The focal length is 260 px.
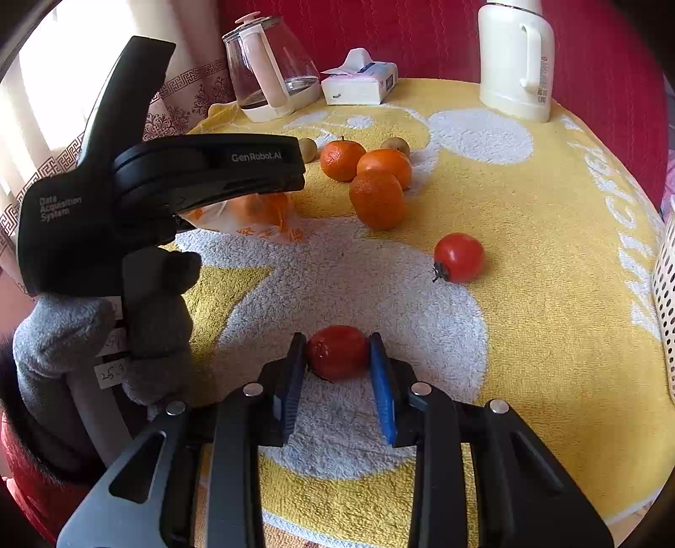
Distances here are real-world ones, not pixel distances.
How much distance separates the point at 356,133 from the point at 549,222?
21.3cm

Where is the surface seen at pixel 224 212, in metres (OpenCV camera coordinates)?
(-0.065, -0.038, 0.140)

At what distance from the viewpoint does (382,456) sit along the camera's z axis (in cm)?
9.2

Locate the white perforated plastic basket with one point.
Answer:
(665, 304)

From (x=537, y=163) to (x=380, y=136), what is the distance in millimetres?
170

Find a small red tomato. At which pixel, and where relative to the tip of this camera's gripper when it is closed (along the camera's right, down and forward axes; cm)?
(336, 352), offset (0.0, -0.3, -1.9)

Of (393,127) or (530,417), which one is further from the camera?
(393,127)

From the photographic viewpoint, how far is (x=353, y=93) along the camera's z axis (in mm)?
317

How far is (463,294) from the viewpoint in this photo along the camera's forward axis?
13.2cm

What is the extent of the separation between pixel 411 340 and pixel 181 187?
120mm

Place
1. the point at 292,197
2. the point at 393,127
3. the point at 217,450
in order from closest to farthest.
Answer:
the point at 217,450 < the point at 292,197 < the point at 393,127

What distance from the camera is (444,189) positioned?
0.183m

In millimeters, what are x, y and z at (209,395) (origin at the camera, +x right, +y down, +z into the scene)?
(-71, 68, 124)

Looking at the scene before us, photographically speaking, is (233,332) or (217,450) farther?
(233,332)

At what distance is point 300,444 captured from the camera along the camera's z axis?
100mm

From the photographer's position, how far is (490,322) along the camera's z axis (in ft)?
0.389

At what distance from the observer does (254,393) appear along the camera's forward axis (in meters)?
0.076

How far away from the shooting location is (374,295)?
144 mm

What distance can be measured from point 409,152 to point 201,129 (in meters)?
0.409

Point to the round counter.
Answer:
(527,236)
